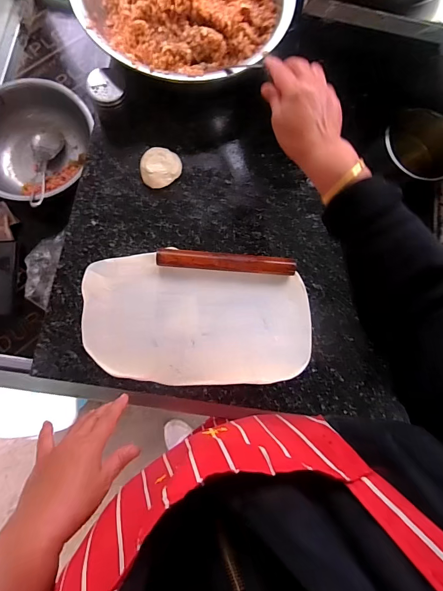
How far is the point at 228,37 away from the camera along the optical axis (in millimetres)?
524

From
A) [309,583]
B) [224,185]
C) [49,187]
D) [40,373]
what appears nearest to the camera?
[309,583]

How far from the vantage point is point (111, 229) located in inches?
22.86

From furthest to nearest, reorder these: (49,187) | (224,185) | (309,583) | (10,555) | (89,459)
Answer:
(49,187)
(224,185)
(89,459)
(10,555)
(309,583)

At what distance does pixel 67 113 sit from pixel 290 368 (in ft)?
2.54

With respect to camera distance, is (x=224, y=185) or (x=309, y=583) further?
(x=224, y=185)

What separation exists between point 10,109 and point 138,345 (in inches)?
23.96

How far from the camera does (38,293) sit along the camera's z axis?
69.6 centimetres

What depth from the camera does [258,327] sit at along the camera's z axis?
592 mm

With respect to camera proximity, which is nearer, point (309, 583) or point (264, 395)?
point (309, 583)

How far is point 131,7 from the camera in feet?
1.74

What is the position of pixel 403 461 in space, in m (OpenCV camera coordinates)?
(0.116, 0.103, 0.227)

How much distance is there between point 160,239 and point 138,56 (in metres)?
0.31

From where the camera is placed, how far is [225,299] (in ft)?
1.93

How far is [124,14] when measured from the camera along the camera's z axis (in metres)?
0.54

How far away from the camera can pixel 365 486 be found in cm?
22.8

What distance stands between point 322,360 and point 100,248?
1.389 feet

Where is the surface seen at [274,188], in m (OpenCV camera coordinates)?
(0.098, -0.201, 0.613)

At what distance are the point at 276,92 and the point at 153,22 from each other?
0.30 m

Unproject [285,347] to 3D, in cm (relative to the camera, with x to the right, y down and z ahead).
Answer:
(11.1, 8.3, 59.1)

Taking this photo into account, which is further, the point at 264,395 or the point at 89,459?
the point at 264,395

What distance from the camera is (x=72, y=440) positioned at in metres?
0.40

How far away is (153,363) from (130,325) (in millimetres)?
72
